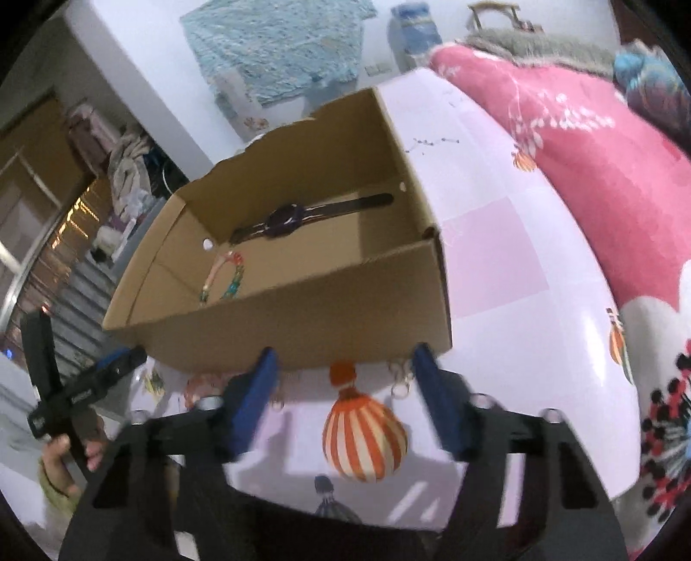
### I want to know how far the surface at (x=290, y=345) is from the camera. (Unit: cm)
Close to 15.6 centimeters.

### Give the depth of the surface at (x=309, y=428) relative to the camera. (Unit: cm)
The surface at (x=309, y=428) sits about 17.4 centimeters away.

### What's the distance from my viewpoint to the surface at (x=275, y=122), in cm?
Somewhere near 175.3 centimeters.

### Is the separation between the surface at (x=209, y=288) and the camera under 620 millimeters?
Yes.

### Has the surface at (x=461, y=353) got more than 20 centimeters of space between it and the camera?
No.

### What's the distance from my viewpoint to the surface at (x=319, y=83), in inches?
I'd say 57.6 inches.

